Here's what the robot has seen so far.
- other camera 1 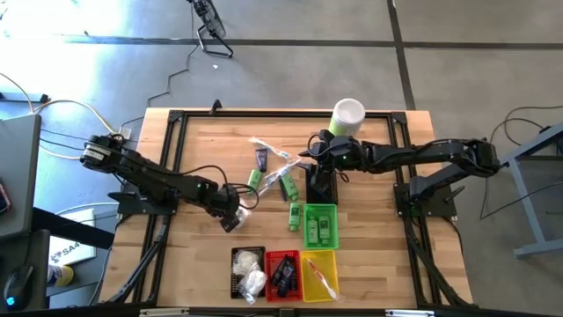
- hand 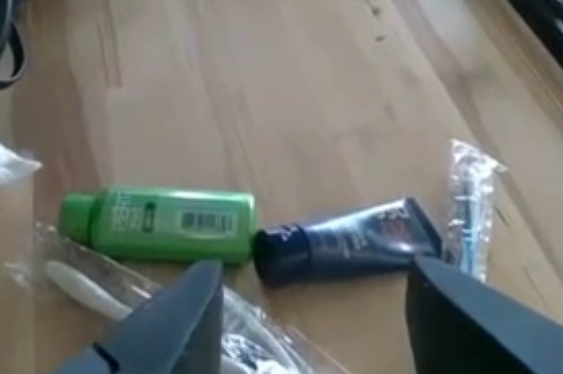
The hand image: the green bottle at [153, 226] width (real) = 0.036 meters
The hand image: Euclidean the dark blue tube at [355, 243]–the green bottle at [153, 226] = 0.100 meters
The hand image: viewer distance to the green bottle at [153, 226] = 0.327 meters
